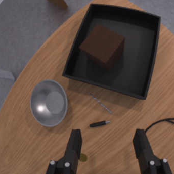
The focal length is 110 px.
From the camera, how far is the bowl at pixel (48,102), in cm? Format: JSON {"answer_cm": 27.0}
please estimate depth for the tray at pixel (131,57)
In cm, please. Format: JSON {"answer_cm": 22.6}
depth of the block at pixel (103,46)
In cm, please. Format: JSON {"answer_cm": 18.5}
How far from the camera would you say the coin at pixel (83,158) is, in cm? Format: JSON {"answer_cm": 23.5}
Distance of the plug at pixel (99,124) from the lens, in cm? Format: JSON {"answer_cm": 22.6}
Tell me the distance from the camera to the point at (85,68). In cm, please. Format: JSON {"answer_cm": 25.2}
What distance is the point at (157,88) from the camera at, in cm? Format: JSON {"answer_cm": 20.8}
